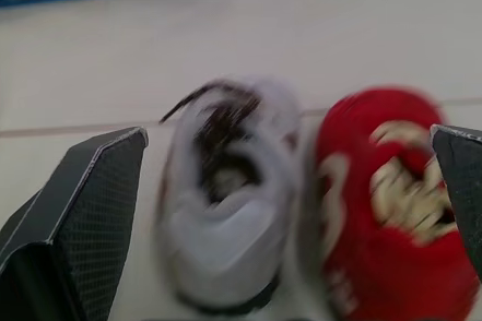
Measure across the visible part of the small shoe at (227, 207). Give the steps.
True span ≈ 10.8 cm
Edges: (222, 312), (234, 81)
Span in the image = √((234 - 222)² + (312 - 81)²) = 231 px
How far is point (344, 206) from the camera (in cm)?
16.8
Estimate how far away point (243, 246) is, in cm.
16.0
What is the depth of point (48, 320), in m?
0.064
